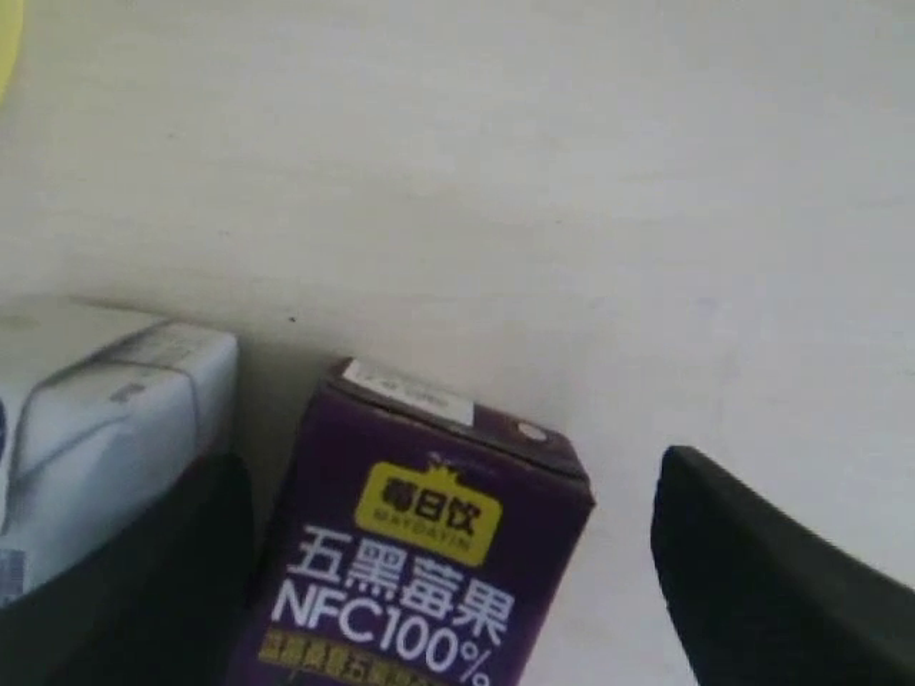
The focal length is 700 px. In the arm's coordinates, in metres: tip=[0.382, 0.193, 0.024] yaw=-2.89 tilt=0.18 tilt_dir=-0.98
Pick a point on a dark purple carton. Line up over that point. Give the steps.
Dark purple carton: at (431, 518)
Where the gripper would land: (451, 501)
Gap right in the picture: about -0.003 m
Gap up in the picture: about -0.001 m
Picture right, in the arm's axes = (cos(yaw), sin(yaw)) = (cos(-2.89), sin(-2.89)) = (-0.969, -0.249)
Picture up, in the arm's axes = (-sin(yaw), cos(yaw)) = (0.249, -0.969)
Move = gap right * picture right + gap up * picture up = -0.003 * (-0.969, -0.249) + (-0.001) * (0.249, -0.969) = (0.003, 0.002) m
Target = tip + move = (0.382, 0.193) + (0.003, 0.002) = (0.385, 0.195) m
Distance to move = sqrt(0.003^2 + 0.002^2) = 0.004 m
Lined up to begin with (within 0.02 m)? 0.004 < 0.02, so yes
